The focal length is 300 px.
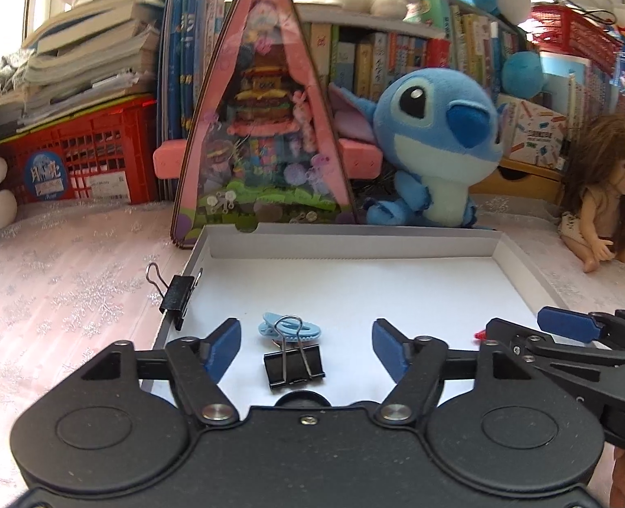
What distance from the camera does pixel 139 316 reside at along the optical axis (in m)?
0.200

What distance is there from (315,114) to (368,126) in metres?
0.081

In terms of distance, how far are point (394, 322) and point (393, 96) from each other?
20.6 cm

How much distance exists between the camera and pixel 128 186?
0.330 m

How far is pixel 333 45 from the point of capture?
31.3 centimetres

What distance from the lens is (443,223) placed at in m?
0.286

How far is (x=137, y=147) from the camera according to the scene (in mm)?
305

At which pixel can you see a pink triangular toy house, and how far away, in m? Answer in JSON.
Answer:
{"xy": [266, 127], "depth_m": 0.248}

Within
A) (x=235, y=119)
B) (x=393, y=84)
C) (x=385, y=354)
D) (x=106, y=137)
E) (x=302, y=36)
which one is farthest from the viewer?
(x=106, y=137)

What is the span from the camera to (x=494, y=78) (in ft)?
1.161

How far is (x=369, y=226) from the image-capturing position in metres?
0.269

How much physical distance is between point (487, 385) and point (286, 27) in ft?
0.804

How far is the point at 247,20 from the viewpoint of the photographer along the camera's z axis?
0.177 meters

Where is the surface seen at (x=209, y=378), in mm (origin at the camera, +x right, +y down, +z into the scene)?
(-27, 33, 73)

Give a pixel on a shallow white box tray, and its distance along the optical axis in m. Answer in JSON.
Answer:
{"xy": [351, 249], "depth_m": 0.275}

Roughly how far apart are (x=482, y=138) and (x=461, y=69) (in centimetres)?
21.5

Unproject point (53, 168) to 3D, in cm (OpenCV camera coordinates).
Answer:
(-36.7, -12.1, 30.0)

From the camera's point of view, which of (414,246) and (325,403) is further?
(414,246)

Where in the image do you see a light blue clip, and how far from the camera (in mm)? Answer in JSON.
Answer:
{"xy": [290, 330], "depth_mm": 178}

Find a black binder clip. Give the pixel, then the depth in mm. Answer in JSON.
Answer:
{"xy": [293, 367], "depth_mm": 168}

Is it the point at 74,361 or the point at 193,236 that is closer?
the point at 74,361
